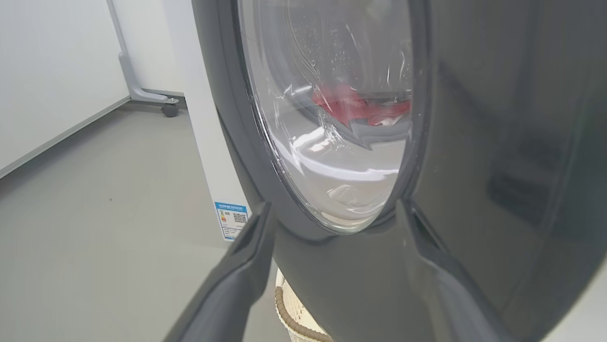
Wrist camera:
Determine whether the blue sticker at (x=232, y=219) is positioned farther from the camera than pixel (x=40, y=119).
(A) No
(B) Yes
(A)

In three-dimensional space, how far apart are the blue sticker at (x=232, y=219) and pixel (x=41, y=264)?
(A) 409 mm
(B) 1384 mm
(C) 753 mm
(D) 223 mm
(A)

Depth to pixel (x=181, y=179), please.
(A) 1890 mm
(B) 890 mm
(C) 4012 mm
(B)

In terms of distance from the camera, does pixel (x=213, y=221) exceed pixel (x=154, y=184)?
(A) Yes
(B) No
(B)

